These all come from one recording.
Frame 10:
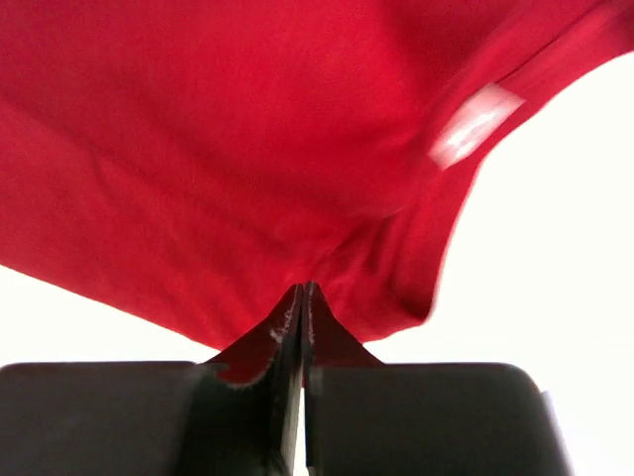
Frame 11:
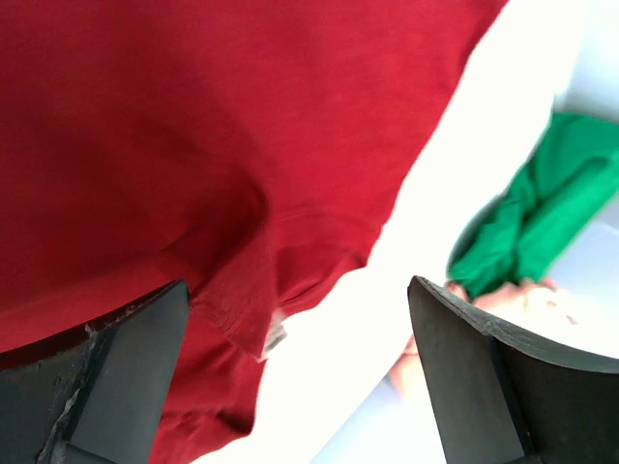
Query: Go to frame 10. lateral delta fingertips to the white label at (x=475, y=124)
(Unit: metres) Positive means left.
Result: -0.071
